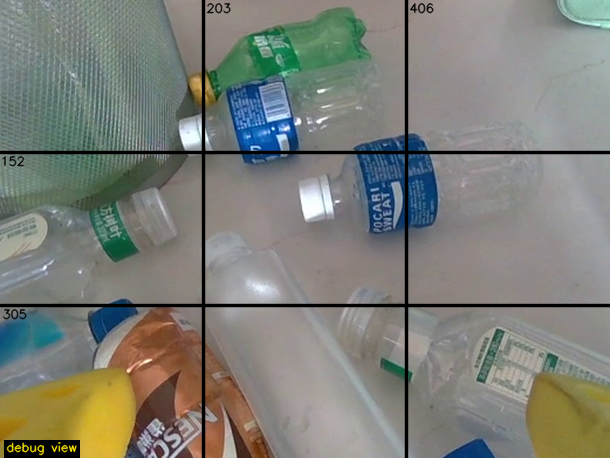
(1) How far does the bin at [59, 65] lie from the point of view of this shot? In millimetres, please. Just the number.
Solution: 273
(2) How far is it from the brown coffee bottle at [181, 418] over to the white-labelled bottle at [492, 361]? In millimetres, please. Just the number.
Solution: 154
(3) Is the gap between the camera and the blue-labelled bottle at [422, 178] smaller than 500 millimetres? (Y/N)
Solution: Y
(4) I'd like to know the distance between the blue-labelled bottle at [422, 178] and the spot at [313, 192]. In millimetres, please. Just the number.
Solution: 72
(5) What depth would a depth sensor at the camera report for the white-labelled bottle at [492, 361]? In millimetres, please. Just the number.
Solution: 220
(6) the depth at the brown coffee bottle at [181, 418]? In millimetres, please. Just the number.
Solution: 224
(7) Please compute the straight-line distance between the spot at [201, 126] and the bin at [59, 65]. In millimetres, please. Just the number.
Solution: 109
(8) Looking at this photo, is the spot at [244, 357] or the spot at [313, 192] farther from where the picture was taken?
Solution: spot at [313, 192]
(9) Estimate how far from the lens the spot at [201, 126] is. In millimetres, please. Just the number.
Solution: 360
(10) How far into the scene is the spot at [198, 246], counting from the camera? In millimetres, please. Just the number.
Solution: 352
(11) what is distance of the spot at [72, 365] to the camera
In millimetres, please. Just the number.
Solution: 268
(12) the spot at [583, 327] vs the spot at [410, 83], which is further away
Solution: spot at [410, 83]
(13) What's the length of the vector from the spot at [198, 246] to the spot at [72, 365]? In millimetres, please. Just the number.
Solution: 118
